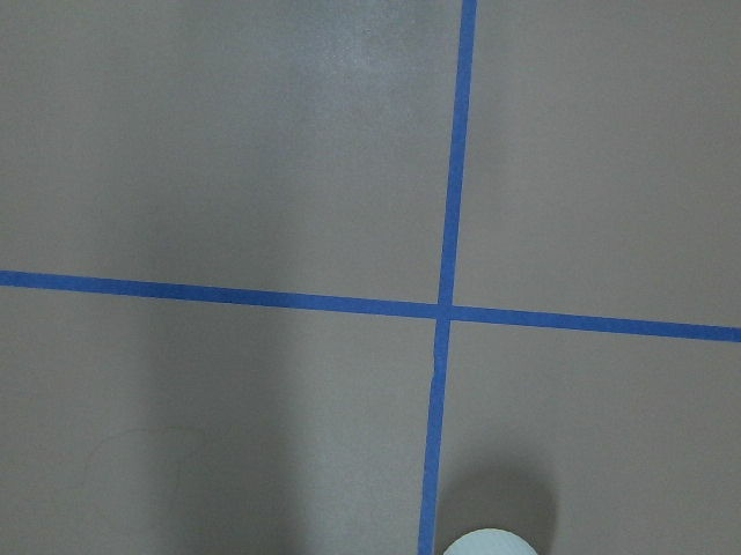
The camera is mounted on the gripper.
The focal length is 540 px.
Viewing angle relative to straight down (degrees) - 2 deg
